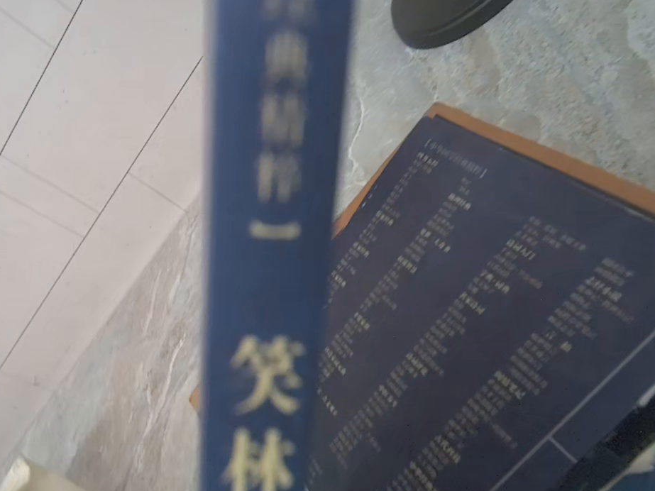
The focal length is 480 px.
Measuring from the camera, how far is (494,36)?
329 millimetres

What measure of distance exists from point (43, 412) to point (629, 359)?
2.220ft

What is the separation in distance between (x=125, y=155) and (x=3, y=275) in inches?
7.92

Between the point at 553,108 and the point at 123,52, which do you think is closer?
the point at 553,108

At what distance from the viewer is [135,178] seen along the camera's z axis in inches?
20.56

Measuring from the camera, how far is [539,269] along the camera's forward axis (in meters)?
0.193

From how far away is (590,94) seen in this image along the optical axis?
0.266 meters

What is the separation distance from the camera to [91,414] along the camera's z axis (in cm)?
49.2

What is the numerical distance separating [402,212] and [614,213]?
8.6 centimetres

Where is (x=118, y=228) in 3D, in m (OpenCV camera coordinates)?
(-0.253, -0.018, 0.540)

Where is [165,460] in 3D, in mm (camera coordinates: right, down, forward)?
(-133, 164, 364)

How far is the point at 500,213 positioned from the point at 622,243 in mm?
44

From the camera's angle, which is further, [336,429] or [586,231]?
[336,429]

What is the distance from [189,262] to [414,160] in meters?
0.293

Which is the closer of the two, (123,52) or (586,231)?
(586,231)

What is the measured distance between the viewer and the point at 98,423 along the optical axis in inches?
18.65

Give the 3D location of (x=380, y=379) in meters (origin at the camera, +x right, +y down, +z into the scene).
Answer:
(0.021, 0.055, 0.213)

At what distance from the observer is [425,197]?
241mm

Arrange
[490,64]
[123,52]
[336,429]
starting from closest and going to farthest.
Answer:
1. [336,429]
2. [490,64]
3. [123,52]

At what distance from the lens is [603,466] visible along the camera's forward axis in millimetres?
160

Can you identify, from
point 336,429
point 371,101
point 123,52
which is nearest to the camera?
point 336,429

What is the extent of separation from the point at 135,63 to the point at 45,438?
0.450 metres

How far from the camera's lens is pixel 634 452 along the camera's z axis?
15.7 centimetres
